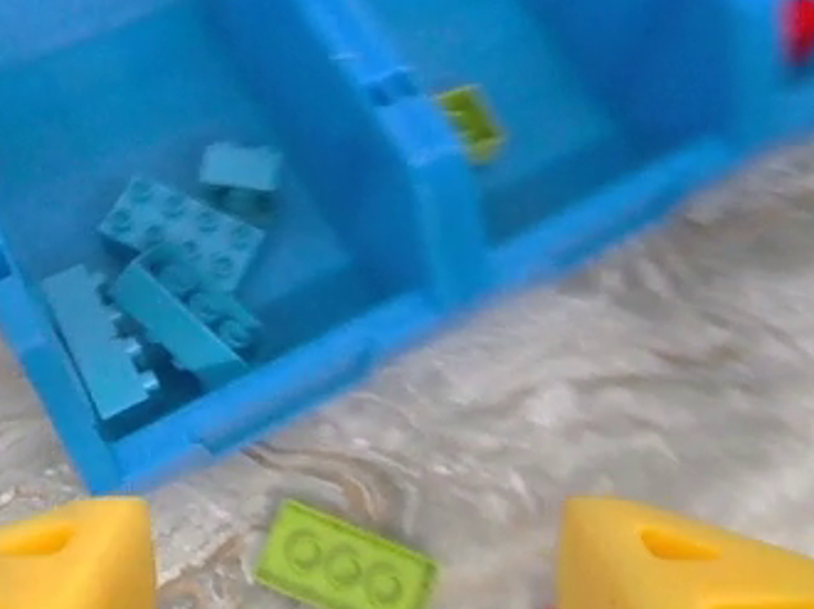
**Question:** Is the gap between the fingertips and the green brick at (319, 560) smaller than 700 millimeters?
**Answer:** Yes

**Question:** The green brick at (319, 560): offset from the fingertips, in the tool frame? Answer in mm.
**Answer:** Left by 11 millimeters, down by 211 millimeters and forward by 197 millimeters

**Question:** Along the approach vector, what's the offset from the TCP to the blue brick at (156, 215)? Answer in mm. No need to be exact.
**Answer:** Approximately 297 millimeters

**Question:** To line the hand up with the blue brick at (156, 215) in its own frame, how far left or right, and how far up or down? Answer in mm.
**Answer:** Left by 83 millimeters and down by 117 millimeters

